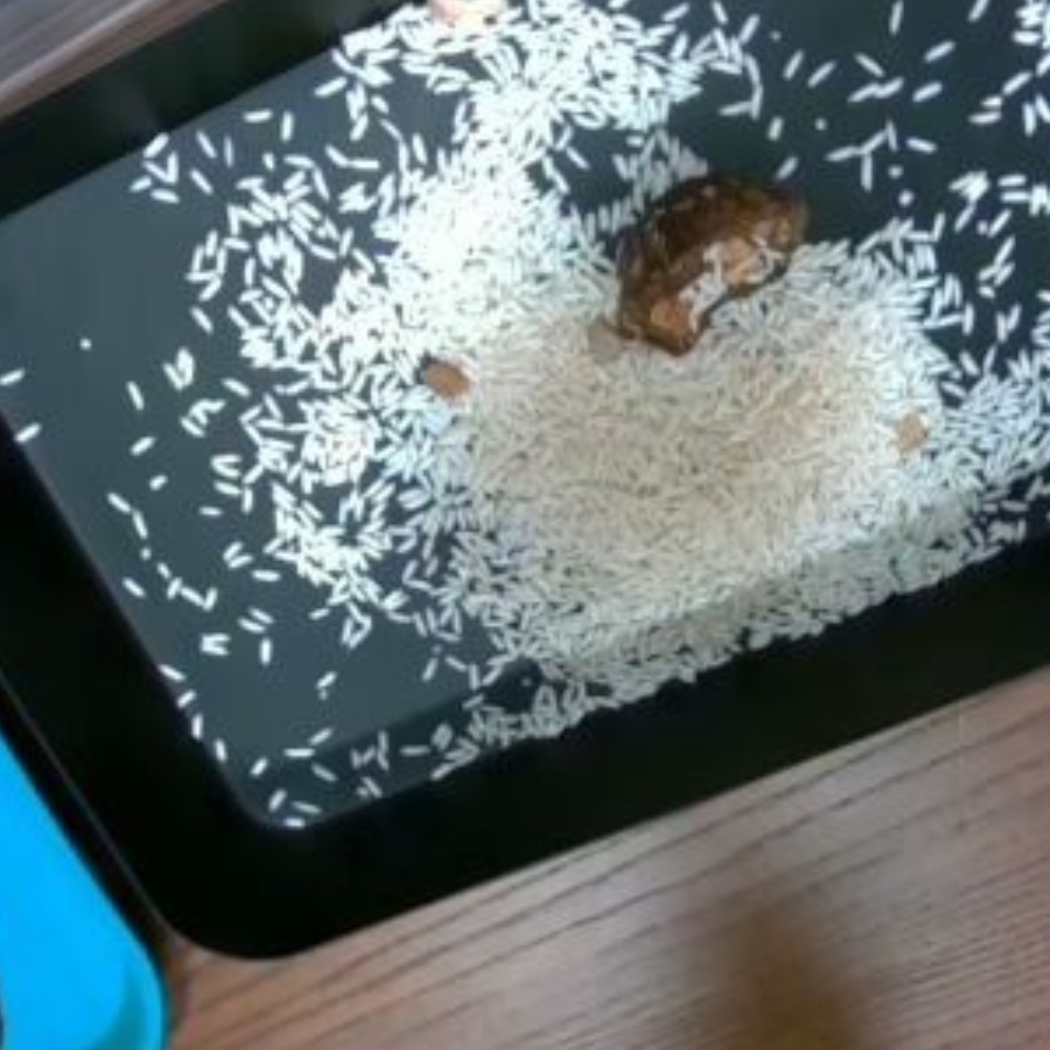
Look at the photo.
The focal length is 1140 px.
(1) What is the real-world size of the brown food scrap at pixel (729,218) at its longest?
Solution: 4.3 cm
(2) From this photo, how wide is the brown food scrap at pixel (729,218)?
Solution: 2.6 cm
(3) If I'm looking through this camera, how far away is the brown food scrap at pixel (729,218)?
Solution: 23.0 cm
